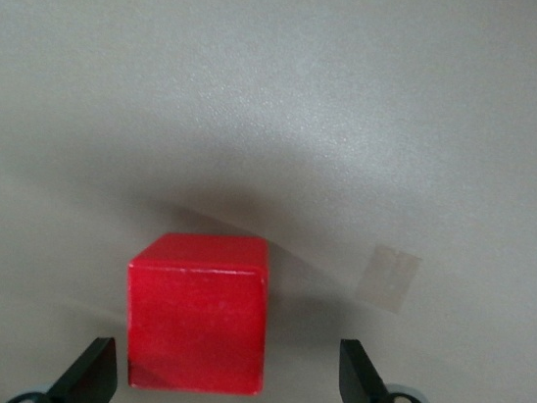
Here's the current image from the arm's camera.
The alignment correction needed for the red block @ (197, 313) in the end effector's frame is 0.9 cm to the left and 2.7 cm up.
